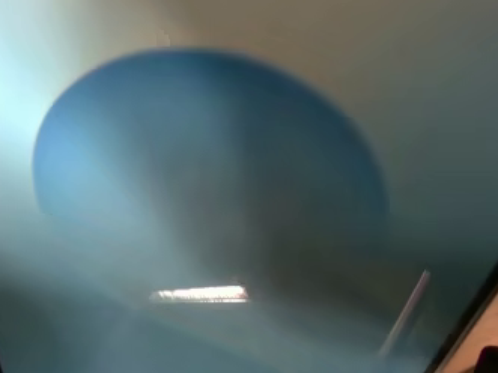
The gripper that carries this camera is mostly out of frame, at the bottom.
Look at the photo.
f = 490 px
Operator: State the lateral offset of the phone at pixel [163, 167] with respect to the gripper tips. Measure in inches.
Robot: In the left-right direction, the phone at pixel [163, 167] is displaced from the claw by 0.4in left.
